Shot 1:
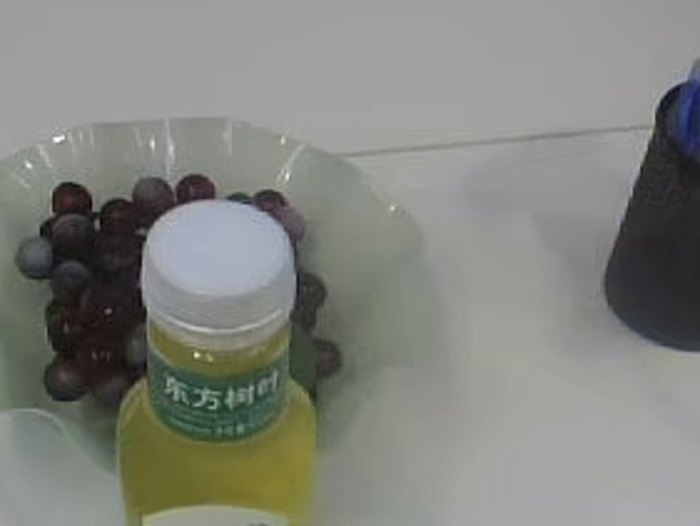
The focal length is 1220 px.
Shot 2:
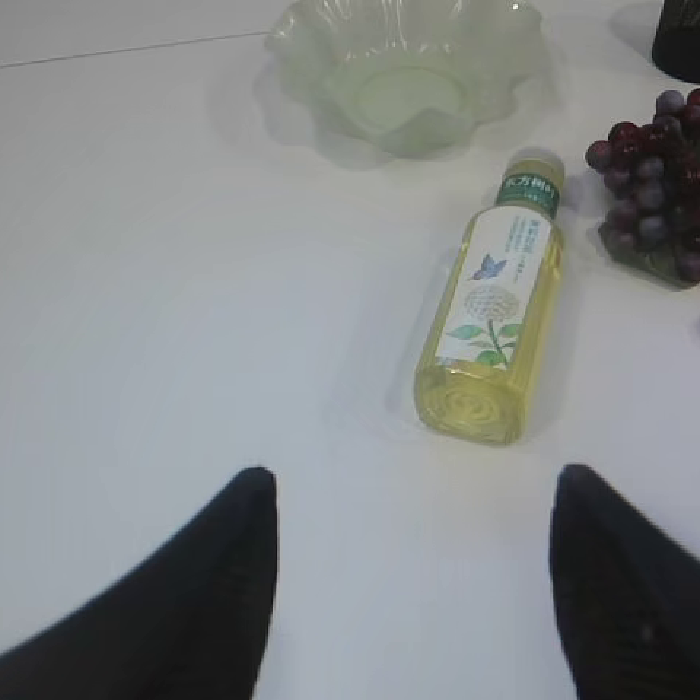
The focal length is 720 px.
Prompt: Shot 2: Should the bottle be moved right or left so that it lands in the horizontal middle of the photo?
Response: left

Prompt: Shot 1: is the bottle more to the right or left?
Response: left

